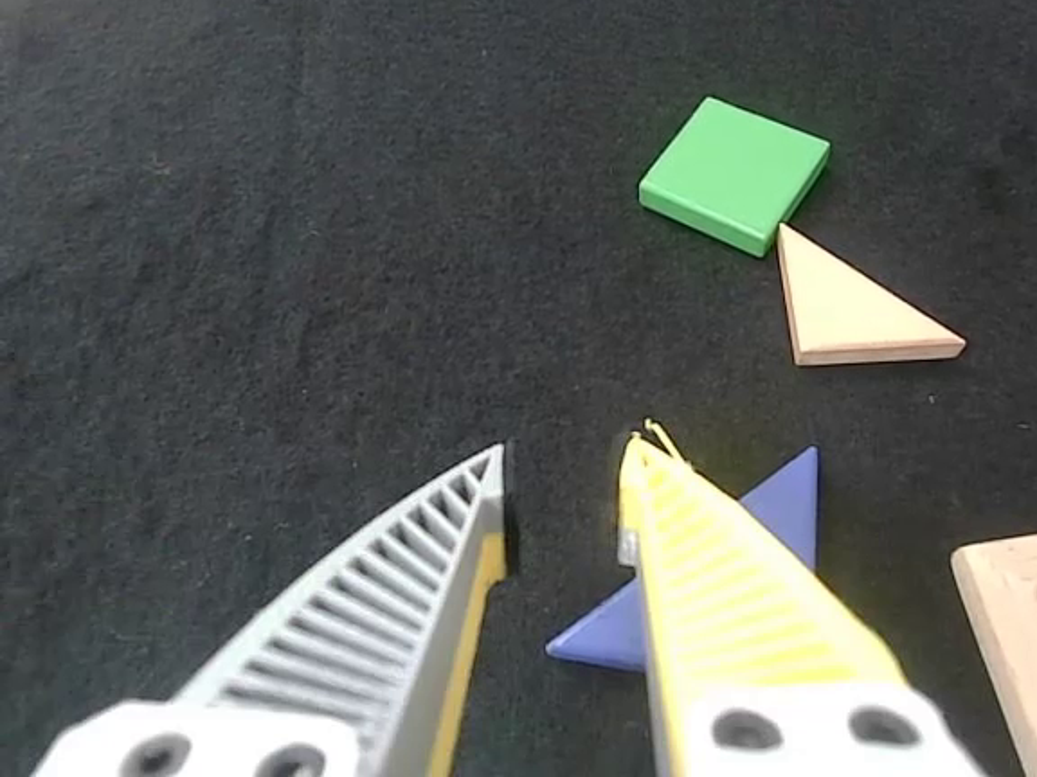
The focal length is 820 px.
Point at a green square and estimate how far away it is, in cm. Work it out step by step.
Position in the image: (739, 169)
Opposite edges: (671, 145), (797, 201)
Span in the image = sqrt((797 - 671)**2 + (201 - 145)**2) = 138 px
Physical span ~ 3.5 cm
Depth = focal length * physical span / span in the image = 820 * 3.5 / 138 = 20.8 cm
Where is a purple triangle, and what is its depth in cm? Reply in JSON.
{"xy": [605, 637], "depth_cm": 15.2}
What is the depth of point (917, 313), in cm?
17.9
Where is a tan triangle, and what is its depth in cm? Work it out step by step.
Position in the image: (847, 319)
Opposite edges: (822, 363), (875, 282)
Span in the image = sqrt((875 - 822)**2 + (363 - 282)**2) = 97 px
Physical span ~ 2.2 cm
Depth = focal length * physical span / span in the image = 820 * 2.2 / 97 = 18.6 cm
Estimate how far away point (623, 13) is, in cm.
24.6
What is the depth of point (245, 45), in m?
0.26
